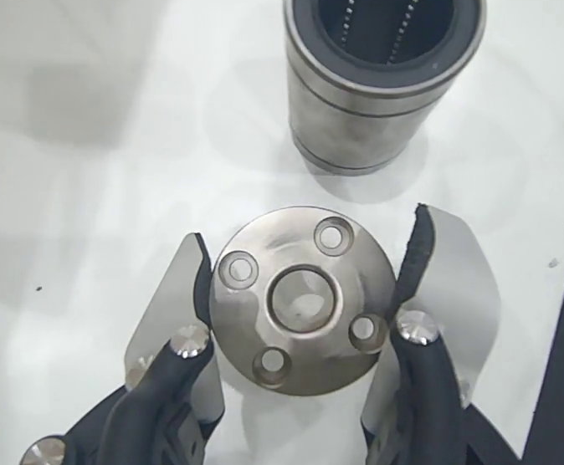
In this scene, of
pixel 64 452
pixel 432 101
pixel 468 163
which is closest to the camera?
pixel 64 452

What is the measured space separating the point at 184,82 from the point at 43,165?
7.0 cm

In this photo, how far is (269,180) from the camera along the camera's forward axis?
166 mm

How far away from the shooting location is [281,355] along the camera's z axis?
12.0 cm

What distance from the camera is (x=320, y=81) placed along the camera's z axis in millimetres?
102

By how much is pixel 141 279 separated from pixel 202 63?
9.6cm

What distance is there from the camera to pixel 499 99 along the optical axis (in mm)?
165

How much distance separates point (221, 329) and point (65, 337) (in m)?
0.084

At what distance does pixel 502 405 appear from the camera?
148 mm

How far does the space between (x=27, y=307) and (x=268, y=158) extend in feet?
0.384

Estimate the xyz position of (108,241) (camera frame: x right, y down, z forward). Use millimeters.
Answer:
(-73, 4, 167)

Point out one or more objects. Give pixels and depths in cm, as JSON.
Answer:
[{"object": "steel cylinder bearing", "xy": [382, 40], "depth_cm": 13.8}, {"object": "round metal flange", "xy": [301, 302], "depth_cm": 12.3}]

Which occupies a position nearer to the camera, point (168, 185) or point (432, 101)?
point (432, 101)

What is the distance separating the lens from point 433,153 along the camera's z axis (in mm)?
164

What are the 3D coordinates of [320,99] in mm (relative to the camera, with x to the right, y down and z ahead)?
(10, -36, 110)

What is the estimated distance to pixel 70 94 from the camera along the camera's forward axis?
0.176 m

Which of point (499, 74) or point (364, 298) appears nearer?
point (364, 298)

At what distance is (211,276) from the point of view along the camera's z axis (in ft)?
0.387
